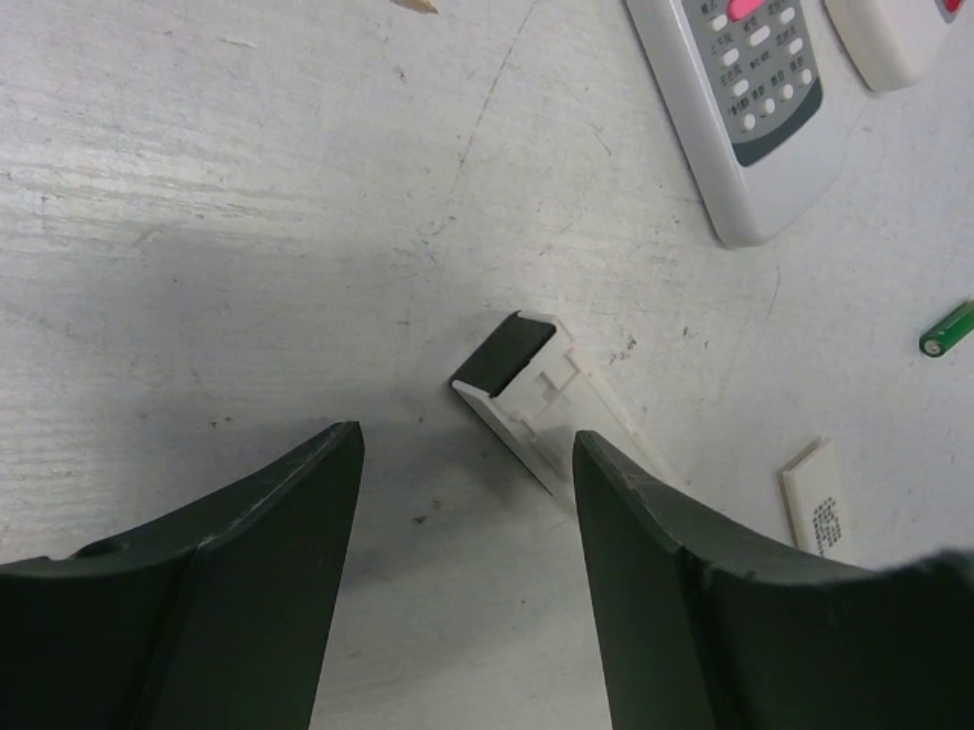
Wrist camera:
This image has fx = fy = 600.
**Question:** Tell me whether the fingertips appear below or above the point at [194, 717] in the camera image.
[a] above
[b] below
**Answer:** [a] above

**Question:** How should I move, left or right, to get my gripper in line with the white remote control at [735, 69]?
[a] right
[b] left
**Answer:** [a] right

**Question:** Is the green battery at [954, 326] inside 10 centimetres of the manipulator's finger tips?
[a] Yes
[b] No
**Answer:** [b] No

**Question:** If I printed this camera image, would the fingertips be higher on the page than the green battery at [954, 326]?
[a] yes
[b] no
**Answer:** [b] no

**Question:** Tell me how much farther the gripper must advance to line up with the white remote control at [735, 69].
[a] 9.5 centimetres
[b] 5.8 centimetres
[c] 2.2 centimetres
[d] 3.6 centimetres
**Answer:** [a] 9.5 centimetres

